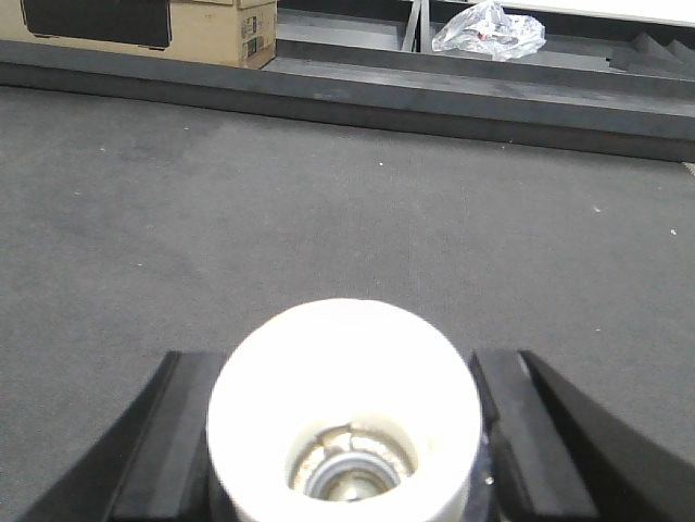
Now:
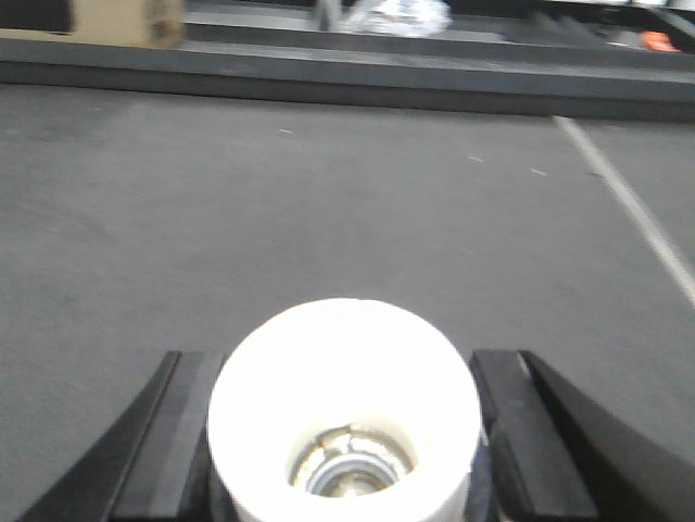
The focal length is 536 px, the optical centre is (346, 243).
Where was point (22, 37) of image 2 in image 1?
[118, 50]
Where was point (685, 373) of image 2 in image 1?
out of view
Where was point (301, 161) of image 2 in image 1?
[397, 199]
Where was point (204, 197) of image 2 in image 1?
[295, 235]
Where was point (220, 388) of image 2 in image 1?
on the gripper
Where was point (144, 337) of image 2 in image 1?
hidden
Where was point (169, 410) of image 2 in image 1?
on the gripper
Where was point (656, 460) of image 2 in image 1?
on the gripper
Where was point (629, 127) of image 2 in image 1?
out of view
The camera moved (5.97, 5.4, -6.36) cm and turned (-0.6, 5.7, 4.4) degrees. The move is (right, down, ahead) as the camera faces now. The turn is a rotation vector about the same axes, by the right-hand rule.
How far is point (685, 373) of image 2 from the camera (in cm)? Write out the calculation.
Same point in image 1: out of view, so can't triangulate
Depth ≈ 53.4 cm
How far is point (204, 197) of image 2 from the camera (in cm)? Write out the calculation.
Same point in image 1: (295, 235)
Lens distortion: small
Corrected for the turn = (295, 235) rotated by (0.6, -5.7, -4.4) degrees = (240, 235)
Shift in y = 235 − 197 = 38 px
Pixels from centre = 235 − 243 = -8 px
Depth = (focal length × move down − pixels from centre × move ahead) / shift = (536 × 5.4 − (-8) × (-6.36)) / 38 = (2894.4 − 50.88) / 38 = 2843.52 / 38 = 74.8 cm
